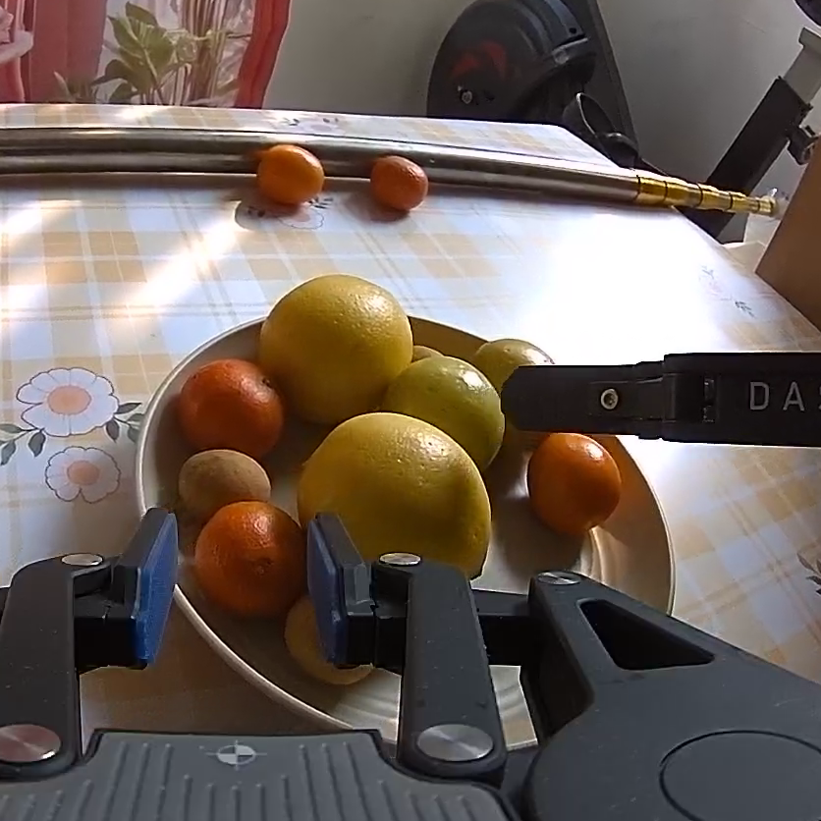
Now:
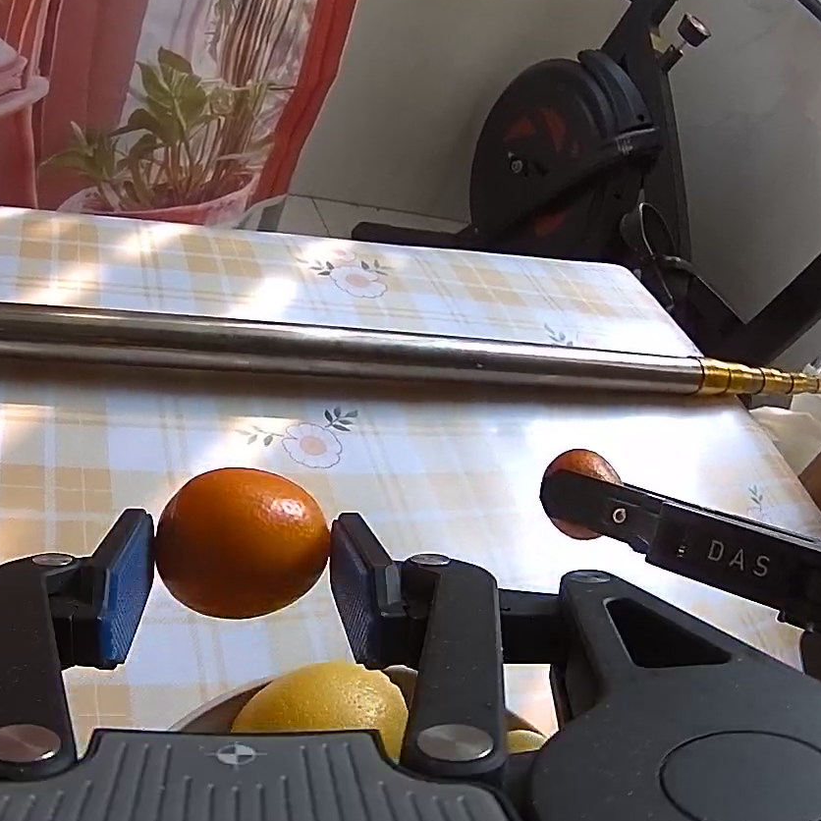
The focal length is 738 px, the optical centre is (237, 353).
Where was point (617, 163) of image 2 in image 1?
[556, 75]
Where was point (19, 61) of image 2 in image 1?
[6, 17]
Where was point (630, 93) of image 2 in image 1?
[561, 12]
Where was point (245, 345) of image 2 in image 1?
[231, 148]
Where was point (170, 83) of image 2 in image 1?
[138, 35]
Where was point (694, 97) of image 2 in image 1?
[623, 12]
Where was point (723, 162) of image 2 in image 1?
[659, 67]
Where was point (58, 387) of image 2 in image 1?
[83, 190]
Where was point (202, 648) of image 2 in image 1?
[227, 330]
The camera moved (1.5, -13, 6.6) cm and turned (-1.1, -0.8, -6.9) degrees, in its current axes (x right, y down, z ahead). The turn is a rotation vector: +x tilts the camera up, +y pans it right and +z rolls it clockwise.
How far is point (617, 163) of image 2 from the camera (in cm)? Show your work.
Match in image 1: (556, 75)
Lens distortion: too large to triangulate
Estimated depth ~ 106.2 cm
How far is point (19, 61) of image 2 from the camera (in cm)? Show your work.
Match in image 1: (6, 17)
Lens distortion: too large to triangulate
Estimated depth ~ 66.7 cm
